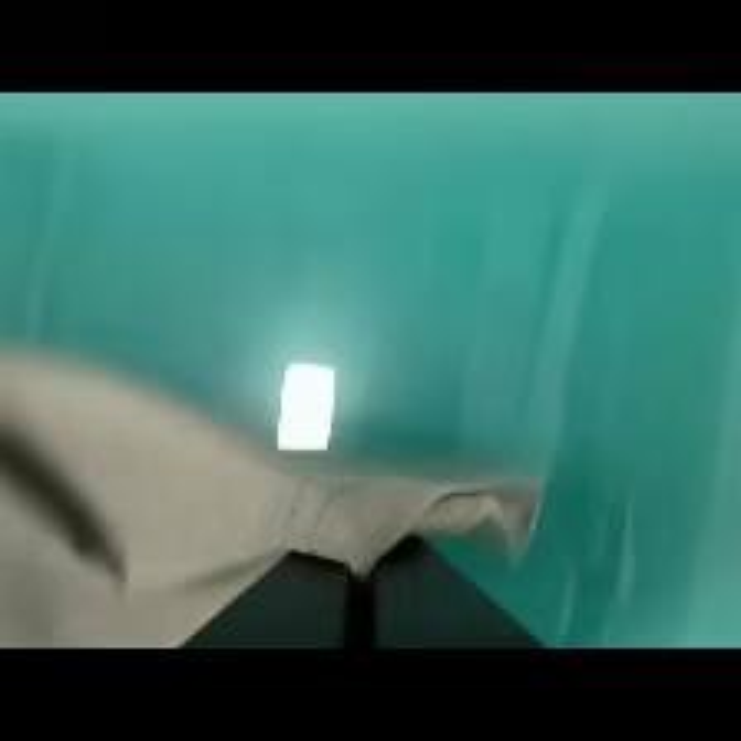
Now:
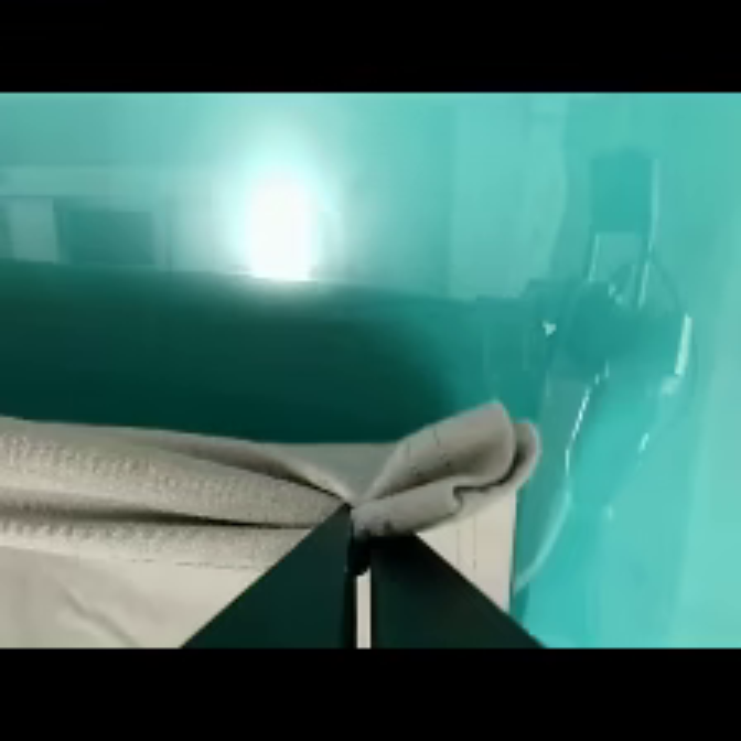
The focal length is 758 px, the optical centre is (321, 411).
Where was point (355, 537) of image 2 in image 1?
on the gripper
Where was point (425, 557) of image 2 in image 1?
on the gripper
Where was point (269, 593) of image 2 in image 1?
on the gripper
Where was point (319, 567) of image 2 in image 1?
on the gripper
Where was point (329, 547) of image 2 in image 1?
on the gripper
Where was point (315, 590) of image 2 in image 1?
on the gripper
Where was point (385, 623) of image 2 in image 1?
on the gripper
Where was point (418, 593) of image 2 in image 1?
on the gripper
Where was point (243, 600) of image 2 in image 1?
on the gripper
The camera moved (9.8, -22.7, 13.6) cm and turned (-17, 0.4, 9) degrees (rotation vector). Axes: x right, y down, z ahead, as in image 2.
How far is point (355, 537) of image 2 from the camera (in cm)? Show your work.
In image 1: it moves with the camera, so can't triangulate
Depth ≈ 14.9 cm
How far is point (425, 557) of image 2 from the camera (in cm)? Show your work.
In image 1: it moves with the camera, so can't triangulate
Depth ≈ 13.3 cm
